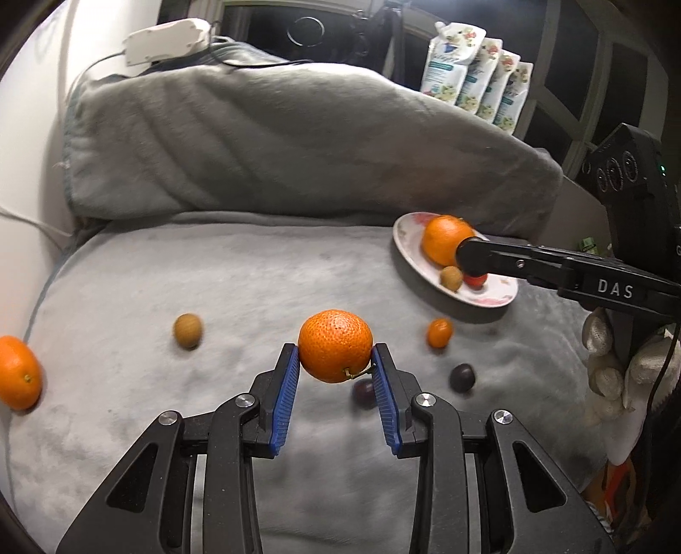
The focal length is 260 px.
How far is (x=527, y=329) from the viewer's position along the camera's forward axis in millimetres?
264

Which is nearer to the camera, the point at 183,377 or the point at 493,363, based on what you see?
the point at 183,377

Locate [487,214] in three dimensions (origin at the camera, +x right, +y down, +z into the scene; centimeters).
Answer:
(26.9, -12.1, 39.6)

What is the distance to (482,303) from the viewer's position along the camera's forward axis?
0.791 ft

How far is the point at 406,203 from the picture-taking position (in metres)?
0.341

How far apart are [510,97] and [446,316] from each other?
0.573 meters

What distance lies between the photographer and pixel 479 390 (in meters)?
0.195

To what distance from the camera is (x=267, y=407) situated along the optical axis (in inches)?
2.93

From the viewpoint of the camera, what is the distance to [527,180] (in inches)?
14.08

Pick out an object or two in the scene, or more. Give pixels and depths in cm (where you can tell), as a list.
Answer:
- grey blanket (212, 277): 23.6 cm
- folded grey cushion (298, 140): 25.0 cm
- small kumquat (439, 332): 22.1 cm
- longan (187, 330): 17.4 cm
- plate (406, 238)
- mandarin (335, 346): 11.1 cm

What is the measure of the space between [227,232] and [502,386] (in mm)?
341

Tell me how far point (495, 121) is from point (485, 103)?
0.064m

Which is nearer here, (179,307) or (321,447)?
(321,447)

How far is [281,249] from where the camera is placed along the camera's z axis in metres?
0.284

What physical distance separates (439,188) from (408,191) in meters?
0.052

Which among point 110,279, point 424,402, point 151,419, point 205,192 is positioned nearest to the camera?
point 424,402

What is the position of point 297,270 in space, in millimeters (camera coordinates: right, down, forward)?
(-39, -13, 266)

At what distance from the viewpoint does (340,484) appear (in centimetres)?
13.0
